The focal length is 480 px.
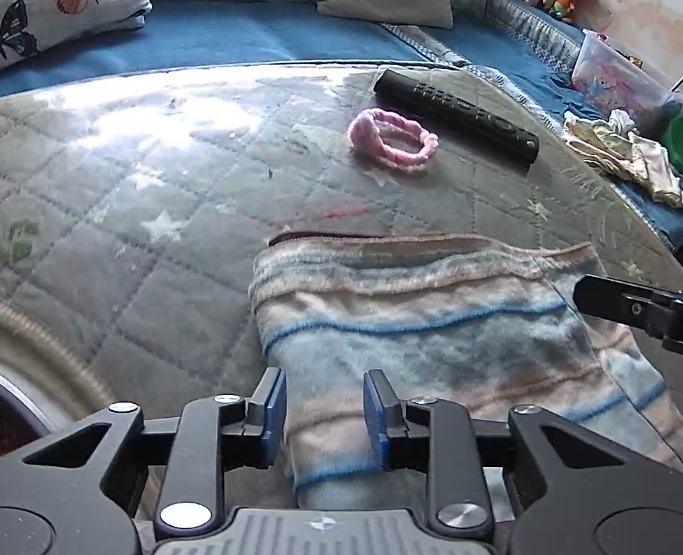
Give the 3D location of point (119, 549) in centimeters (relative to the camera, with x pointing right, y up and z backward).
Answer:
(-3.0, -3.7, -5.2)

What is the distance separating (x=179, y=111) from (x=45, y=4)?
100.2 cm

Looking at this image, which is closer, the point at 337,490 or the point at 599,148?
the point at 337,490

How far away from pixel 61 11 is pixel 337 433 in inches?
49.59

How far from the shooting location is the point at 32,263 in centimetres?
21.3

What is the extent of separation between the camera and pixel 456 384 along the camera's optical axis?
0.675ft

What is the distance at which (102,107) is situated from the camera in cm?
31.2

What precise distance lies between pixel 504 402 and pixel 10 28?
127.6 cm

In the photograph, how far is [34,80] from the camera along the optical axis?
855 mm

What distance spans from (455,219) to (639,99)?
5.047ft

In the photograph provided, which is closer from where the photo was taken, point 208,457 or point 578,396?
point 208,457

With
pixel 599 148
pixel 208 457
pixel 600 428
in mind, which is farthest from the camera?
pixel 599 148

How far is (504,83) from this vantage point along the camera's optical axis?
140.6cm

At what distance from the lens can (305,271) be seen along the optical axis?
8.95 inches

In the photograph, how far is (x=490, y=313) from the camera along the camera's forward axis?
227 millimetres

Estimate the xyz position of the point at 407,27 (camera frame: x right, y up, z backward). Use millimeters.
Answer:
(258, 946, -1611)

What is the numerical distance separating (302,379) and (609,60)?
1788mm

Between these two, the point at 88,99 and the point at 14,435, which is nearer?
the point at 14,435

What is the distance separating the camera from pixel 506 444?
0.092 metres

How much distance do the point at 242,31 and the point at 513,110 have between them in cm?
104.4

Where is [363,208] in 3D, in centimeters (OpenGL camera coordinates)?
(1.4, 4.4, -30.4)

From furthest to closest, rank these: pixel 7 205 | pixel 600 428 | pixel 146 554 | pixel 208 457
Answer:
pixel 7 205, pixel 600 428, pixel 208 457, pixel 146 554

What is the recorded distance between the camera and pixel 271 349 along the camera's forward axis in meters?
0.202
